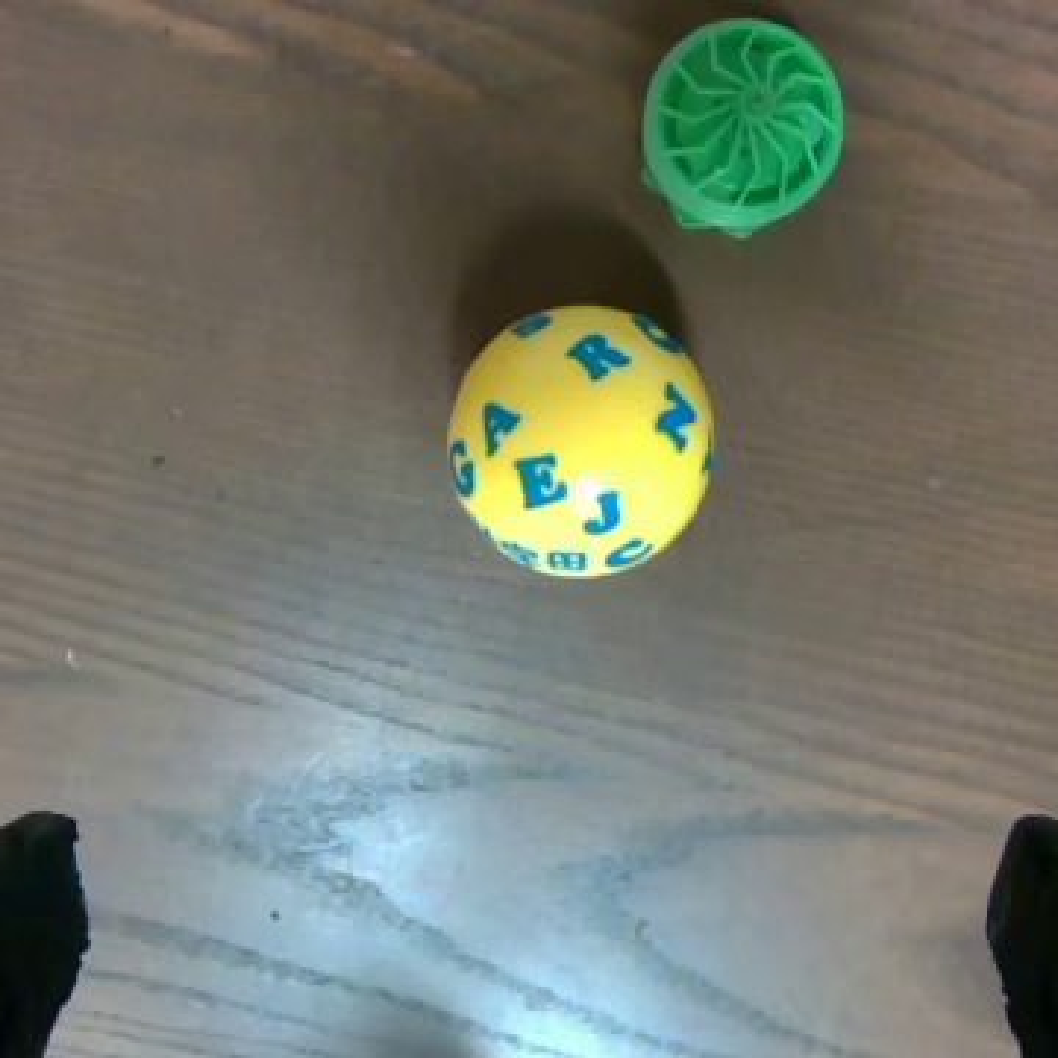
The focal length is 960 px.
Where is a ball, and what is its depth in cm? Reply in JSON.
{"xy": [580, 442], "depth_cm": 20.8}
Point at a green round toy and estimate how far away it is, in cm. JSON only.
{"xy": [742, 121], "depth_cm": 24.2}
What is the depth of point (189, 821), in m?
0.28
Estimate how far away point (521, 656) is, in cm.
27.5
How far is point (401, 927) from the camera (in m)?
0.28
